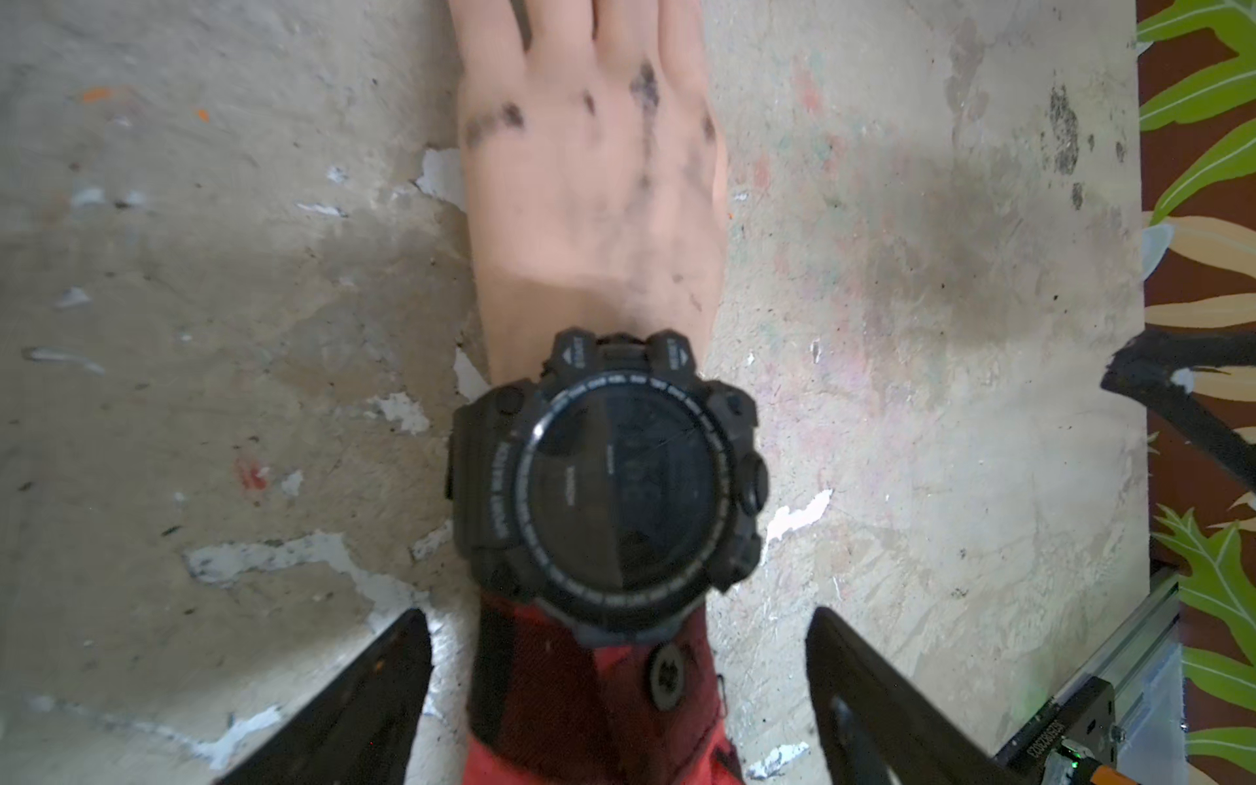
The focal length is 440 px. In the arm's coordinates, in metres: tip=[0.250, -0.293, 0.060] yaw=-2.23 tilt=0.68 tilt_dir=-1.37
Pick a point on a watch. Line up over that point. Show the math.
Watch: at (613, 482)
Going straight down, the gripper lands at: (624, 635)
Gap right in the image ~ -0.009 m
Gap up in the image ~ 0.033 m
Image right, in the arm's axes = (cos(yaw), sin(yaw)) = (cos(-2.23), sin(-2.23)) = (-0.612, -0.790)
Image up, in the arm's axes = (-sin(yaw), cos(yaw)) = (0.790, -0.612)
Move = gap right * image right + gap up * image up = -0.009 * (-0.612, -0.790) + 0.033 * (0.790, -0.612) = (0.032, -0.013) m
Target = tip + move = (0.250, -0.293) + (0.032, -0.013) = (0.282, -0.306) m
Length of the move = sqrt(0.032**2 + (-0.013)**2) = 0.035 m
Lined up before the move (within 0.02 m)? 0.035 >= 0.02, so no
